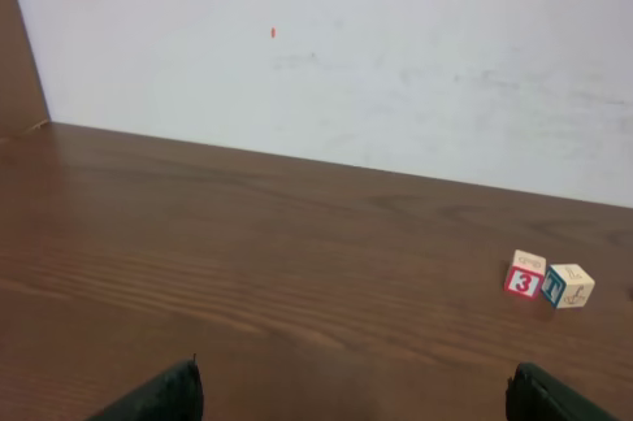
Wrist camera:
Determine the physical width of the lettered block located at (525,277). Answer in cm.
My estimate is 3.0cm.
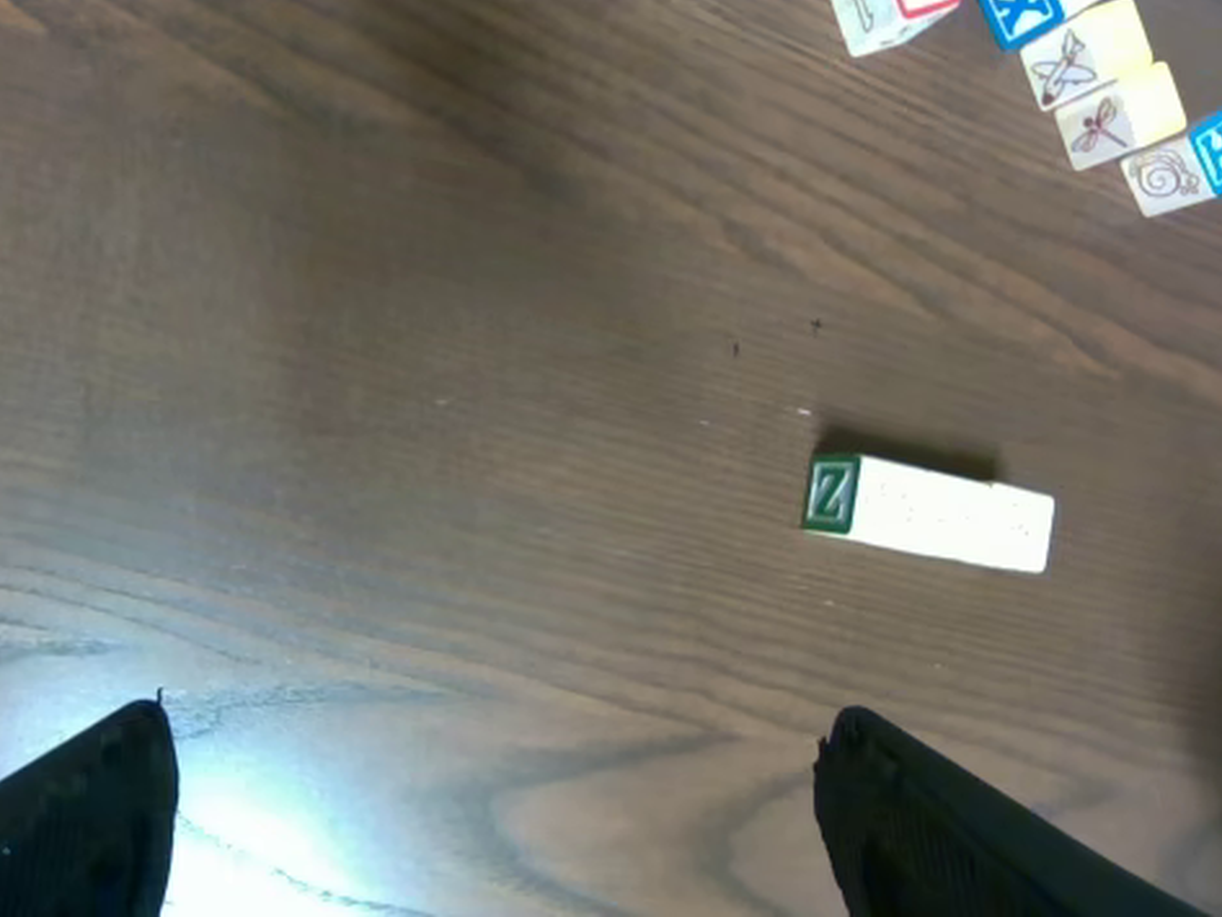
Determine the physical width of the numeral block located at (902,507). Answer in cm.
My estimate is 3.0cm.
